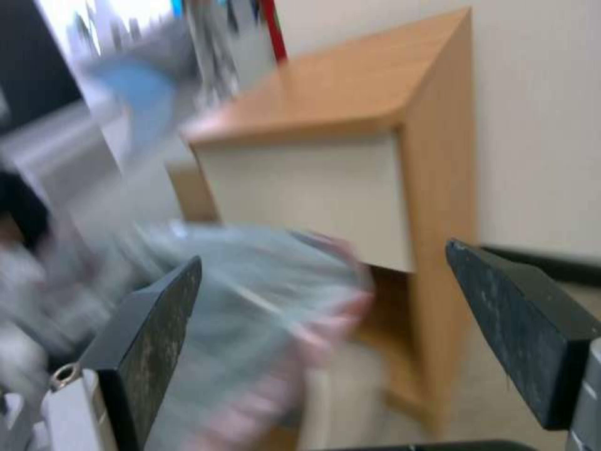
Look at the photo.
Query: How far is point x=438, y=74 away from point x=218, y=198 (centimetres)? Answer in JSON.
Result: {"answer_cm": 40}
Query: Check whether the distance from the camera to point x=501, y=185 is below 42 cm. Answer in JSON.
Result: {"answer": false}
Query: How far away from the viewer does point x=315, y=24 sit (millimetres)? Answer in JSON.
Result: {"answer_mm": 687}
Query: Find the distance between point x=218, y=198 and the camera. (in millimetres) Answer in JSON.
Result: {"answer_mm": 583}
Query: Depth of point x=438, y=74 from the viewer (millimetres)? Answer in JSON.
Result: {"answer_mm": 374}
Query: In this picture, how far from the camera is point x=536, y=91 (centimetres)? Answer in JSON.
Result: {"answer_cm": 53}
